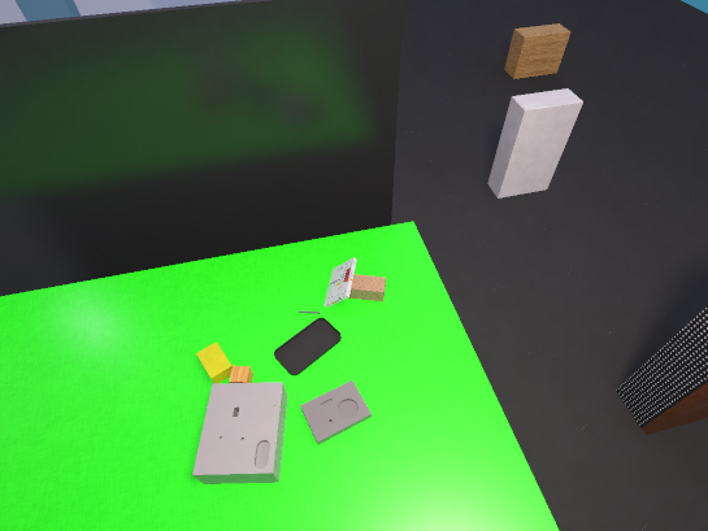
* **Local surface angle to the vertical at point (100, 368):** 90°
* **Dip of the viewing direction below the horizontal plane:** 49°
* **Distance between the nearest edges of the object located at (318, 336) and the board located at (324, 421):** 8.0 cm
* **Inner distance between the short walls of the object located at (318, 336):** 15.3 cm
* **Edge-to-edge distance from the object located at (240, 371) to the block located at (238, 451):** 1.7 cm
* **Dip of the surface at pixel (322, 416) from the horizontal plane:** 1°
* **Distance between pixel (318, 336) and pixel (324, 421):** 22.3 cm
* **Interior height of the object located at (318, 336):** 1.0 cm
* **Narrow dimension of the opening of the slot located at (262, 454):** 2.6 cm
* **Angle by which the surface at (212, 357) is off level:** 0°
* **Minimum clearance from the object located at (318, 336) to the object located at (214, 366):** 9.6 cm
